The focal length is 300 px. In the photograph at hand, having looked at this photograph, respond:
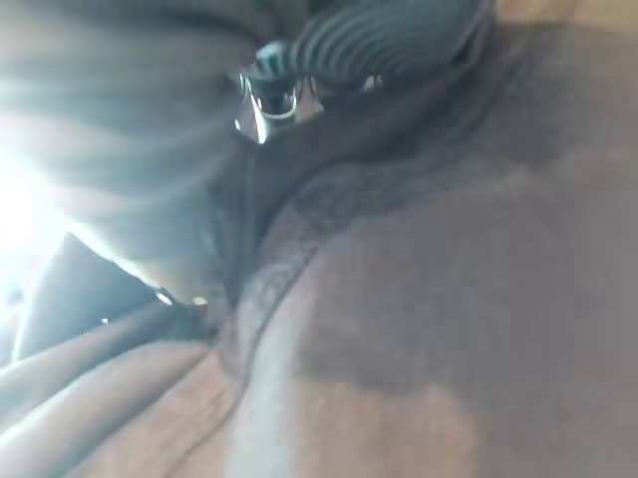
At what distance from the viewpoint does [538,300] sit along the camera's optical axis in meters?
0.073

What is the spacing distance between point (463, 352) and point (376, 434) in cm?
2.8

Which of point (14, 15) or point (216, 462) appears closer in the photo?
point (14, 15)

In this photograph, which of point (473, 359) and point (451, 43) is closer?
point (473, 359)

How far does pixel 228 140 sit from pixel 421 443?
0.090m

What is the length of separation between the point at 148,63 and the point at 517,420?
0.103 metres

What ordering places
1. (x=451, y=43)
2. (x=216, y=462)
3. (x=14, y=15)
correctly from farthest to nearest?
(x=451, y=43) → (x=216, y=462) → (x=14, y=15)

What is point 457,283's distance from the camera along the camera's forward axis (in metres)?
0.081

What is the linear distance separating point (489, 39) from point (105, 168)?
0.143m

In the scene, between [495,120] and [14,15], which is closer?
[14,15]

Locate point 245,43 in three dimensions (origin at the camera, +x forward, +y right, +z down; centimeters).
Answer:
(6.7, -1.5, -4.6)

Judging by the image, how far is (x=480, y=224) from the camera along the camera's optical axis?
0.088 meters

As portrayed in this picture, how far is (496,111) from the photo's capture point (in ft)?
0.360

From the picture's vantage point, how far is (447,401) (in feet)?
0.221

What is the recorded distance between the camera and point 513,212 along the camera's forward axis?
0.286 feet

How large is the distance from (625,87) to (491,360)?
0.349 ft

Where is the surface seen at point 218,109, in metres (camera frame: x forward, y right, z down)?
(0.077, -0.024, -0.036)

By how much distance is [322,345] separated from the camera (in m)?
0.081

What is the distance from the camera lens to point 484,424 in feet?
0.206

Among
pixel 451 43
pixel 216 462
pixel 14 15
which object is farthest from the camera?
pixel 451 43

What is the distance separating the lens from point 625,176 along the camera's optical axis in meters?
0.083

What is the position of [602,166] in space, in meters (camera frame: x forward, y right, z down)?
(0.087, 0.085, -0.025)
